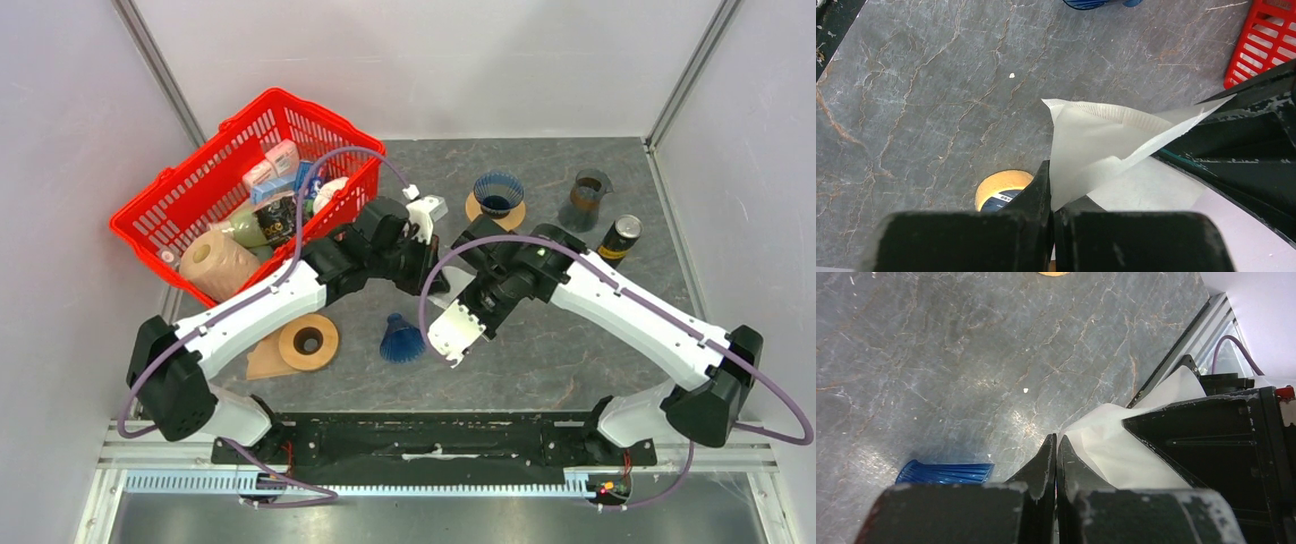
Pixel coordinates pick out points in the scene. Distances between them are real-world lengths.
pixel (832, 108) to pixel (1217, 220) dist ... 73.7 cm
point-to-point distance pixel (834, 195)–pixel (1177, 82) ... 53.3 cm
extra camera distance pixel (1217, 220) compared to pixel (834, 195) ... 24.0 cm
pixel (1271, 41) z distance from camera ... 31.7 cm
Distance (pixel (1271, 41), pixel (1024, 207)) ... 40.6 cm
estimated depth of pixel (1024, 207) ... 8.0 cm
